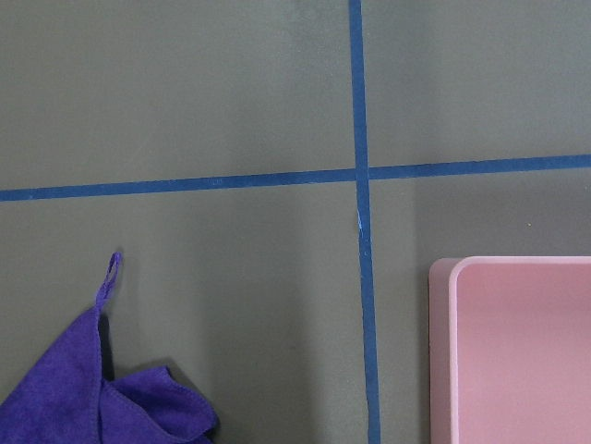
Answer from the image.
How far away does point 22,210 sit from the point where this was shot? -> 37.8cm
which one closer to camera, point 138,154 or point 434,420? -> point 434,420
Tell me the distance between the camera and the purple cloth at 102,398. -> 34.4cm
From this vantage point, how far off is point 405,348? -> 34.3cm
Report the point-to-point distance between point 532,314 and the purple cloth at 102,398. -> 34.7cm
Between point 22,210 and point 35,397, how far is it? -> 16.0cm
